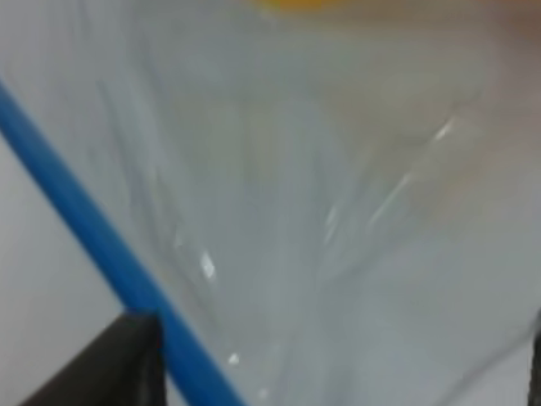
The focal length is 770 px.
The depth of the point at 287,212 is 27.4 cm.
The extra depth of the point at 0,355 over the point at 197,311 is 7.8 cm.
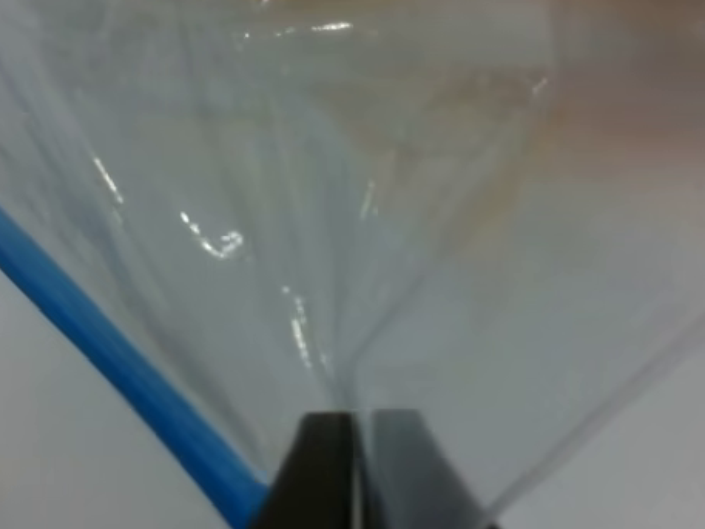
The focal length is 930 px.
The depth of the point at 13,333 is 33.3 cm.
